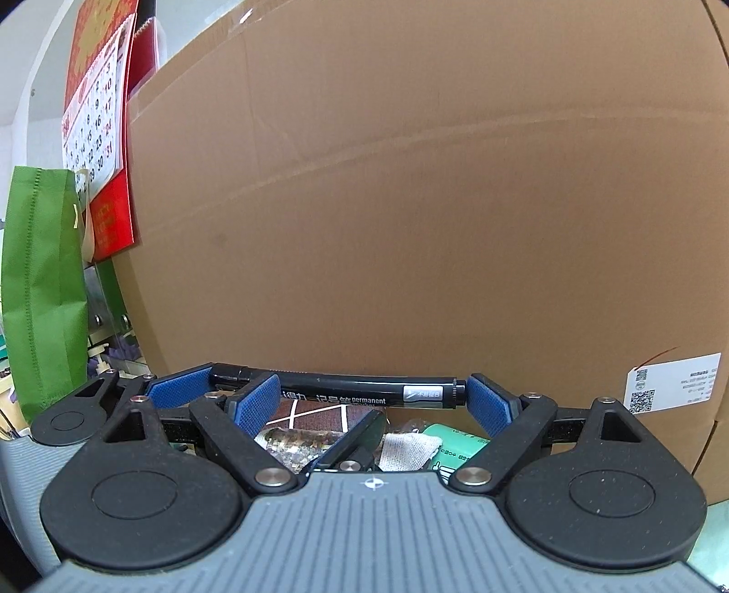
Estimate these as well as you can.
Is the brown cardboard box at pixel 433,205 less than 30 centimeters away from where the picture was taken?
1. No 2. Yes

2

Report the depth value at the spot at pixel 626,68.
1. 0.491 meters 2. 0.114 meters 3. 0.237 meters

2

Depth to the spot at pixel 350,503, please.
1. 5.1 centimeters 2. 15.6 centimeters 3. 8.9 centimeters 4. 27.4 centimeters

1

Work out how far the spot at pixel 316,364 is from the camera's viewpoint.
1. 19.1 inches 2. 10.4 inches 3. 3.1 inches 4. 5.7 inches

2

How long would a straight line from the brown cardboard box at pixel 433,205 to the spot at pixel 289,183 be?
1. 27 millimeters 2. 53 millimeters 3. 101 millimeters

3

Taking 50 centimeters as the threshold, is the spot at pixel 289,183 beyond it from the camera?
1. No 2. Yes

1

